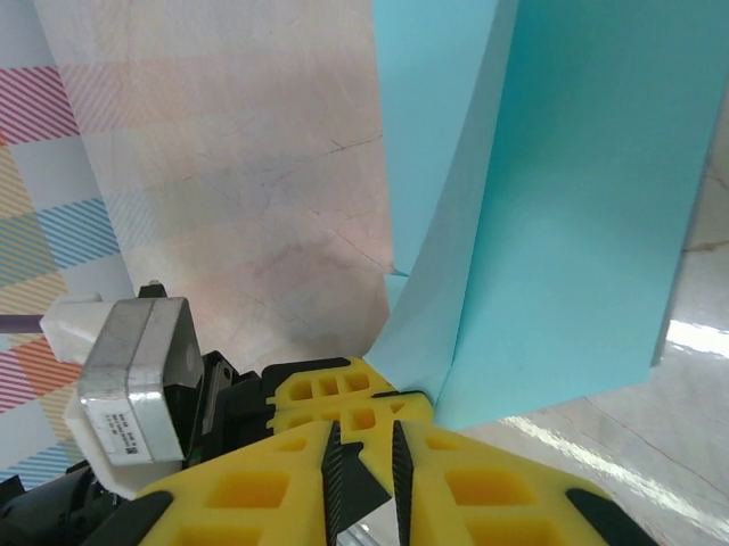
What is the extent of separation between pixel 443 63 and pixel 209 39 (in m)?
0.157

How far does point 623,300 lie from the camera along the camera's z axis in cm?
11.6

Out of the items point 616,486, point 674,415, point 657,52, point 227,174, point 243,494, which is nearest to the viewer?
point 243,494

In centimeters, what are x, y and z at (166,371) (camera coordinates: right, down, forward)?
(-5.6, 2.8, 13.0)

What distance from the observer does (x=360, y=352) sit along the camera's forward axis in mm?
226

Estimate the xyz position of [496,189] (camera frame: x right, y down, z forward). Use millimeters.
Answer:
(41, -26, 134)

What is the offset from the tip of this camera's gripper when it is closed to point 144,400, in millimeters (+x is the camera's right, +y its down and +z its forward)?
(-61, 0, 31)

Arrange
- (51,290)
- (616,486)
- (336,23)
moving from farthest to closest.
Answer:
(51,290) > (336,23) > (616,486)

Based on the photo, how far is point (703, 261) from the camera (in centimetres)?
10.0

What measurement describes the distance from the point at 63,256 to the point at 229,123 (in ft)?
1.704

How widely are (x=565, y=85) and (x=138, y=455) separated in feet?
0.520

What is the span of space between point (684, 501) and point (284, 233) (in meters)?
0.198

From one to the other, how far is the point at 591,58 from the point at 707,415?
0.301ft

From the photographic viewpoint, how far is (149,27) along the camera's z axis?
28.5 cm

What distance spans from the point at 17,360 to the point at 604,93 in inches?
29.97

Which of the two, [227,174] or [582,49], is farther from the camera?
[227,174]

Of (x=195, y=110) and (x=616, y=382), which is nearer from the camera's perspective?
(x=616, y=382)

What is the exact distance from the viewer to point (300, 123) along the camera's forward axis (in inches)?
7.79

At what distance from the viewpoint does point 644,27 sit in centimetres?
9.3

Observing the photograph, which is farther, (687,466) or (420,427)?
(687,466)

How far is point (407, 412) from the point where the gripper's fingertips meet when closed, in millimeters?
88

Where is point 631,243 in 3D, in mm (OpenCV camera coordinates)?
(67, -8, 110)

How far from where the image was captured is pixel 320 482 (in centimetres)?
6.7

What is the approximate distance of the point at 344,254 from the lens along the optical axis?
8.12 inches

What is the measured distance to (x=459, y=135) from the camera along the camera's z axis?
0.450 feet

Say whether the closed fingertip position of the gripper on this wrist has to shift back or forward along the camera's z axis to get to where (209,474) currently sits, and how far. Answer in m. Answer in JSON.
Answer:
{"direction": "back", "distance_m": 0.025}

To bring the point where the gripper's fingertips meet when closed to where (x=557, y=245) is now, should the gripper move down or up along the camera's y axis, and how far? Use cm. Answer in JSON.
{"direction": "up", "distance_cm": 4.3}
